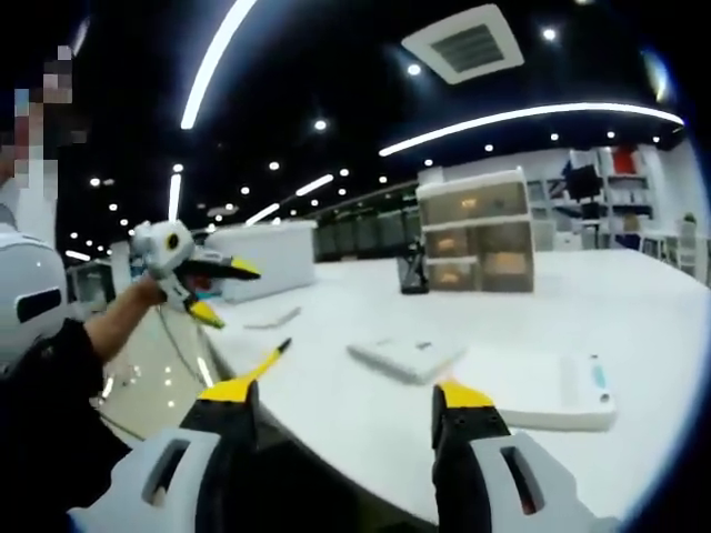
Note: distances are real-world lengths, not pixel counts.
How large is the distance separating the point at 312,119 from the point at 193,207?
381.8 centimetres

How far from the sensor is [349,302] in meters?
0.542

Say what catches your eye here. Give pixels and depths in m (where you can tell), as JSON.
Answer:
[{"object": "white tray-like box", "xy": [544, 391]}, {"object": "dark pen holder", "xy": [413, 271], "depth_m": 0.513}]

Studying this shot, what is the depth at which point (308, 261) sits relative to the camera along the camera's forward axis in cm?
89.9

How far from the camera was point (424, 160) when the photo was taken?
4.762 m

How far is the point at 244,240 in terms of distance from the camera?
71.0 centimetres

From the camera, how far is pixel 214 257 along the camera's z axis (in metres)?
0.313

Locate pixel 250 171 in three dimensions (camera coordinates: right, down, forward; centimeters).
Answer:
(-197.0, -206.7, 409.1)

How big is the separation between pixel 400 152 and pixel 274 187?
2.958m

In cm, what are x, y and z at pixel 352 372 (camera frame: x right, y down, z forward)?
(0.4, 10.2, 23.2)

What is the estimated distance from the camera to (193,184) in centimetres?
379.0

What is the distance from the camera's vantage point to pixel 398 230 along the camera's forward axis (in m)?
5.327

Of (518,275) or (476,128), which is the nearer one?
(518,275)

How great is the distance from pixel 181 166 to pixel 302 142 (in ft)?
7.125

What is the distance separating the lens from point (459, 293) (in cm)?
43.4

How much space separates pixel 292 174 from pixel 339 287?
467.2 cm

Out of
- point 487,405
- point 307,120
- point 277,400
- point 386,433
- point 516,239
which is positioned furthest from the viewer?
point 307,120

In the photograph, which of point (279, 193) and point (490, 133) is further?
point (279, 193)
